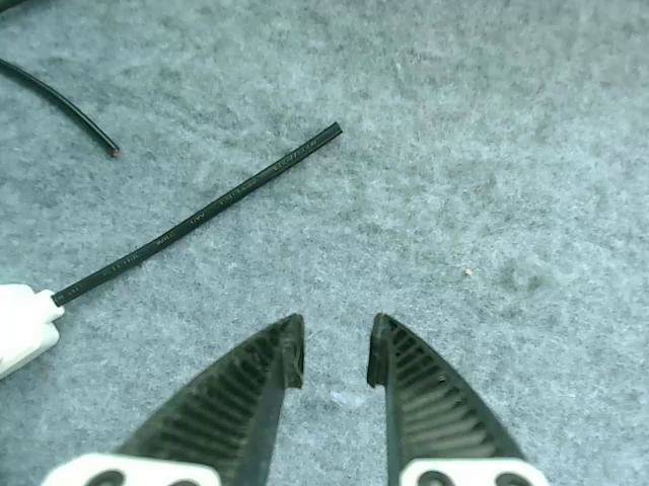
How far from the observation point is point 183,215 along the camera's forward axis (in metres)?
0.18

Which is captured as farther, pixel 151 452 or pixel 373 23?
pixel 373 23

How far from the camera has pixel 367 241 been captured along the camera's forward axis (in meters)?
0.19

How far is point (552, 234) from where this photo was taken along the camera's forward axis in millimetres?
195

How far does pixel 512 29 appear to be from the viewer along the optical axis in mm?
199

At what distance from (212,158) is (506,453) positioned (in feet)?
0.50

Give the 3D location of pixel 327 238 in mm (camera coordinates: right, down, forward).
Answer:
(-4, -2, 189)

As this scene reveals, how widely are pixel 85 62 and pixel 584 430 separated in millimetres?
254

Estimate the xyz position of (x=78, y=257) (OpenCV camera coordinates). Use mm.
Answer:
(-102, 5, 182)

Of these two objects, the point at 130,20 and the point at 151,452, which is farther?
the point at 130,20

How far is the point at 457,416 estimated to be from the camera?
0.284 ft

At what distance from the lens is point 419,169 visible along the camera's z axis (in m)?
0.19

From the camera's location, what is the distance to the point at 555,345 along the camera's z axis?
191 millimetres

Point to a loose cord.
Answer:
[204, 213]

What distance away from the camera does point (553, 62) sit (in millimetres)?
199

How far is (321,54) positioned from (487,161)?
3.28 inches

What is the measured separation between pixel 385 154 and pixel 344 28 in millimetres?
56

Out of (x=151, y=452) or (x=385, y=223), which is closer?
(x=151, y=452)
